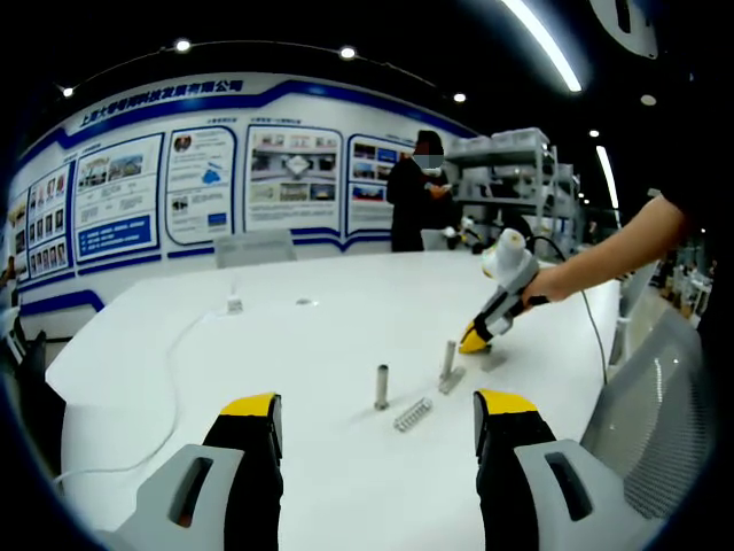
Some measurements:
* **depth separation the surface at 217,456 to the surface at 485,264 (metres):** 0.27
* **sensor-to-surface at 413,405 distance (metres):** 0.25
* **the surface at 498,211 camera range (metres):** 3.39
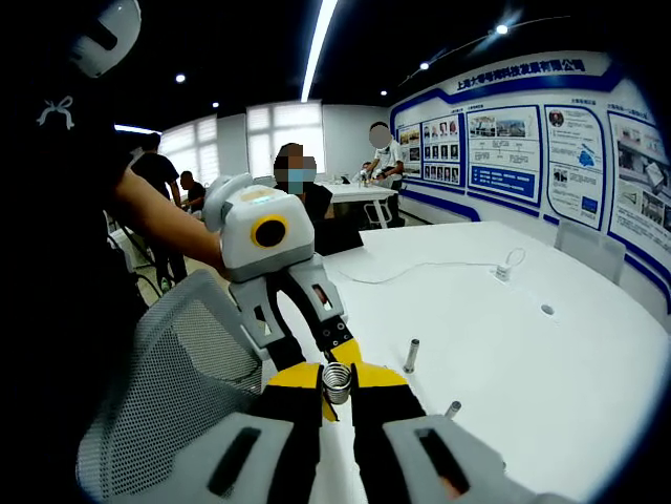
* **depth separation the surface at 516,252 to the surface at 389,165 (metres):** 1.92
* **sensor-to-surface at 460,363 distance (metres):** 0.27
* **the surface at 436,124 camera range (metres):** 2.79
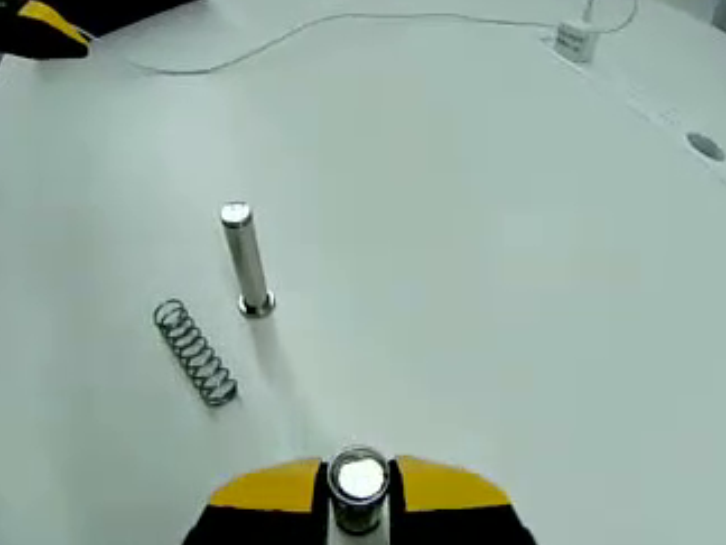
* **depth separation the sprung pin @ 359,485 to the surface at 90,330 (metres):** 0.09
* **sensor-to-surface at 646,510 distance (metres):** 0.15
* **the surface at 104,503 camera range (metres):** 0.15
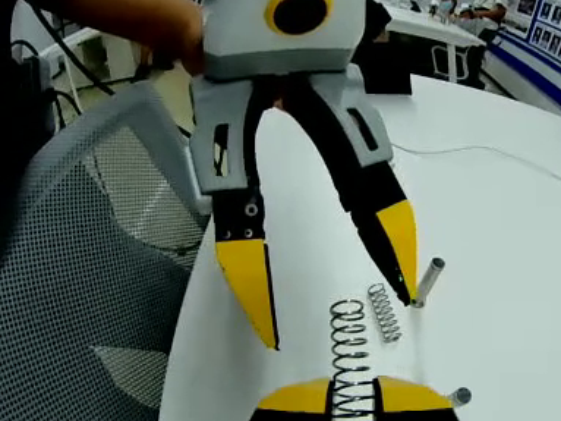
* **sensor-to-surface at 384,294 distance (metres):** 0.25
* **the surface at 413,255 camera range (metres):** 0.13
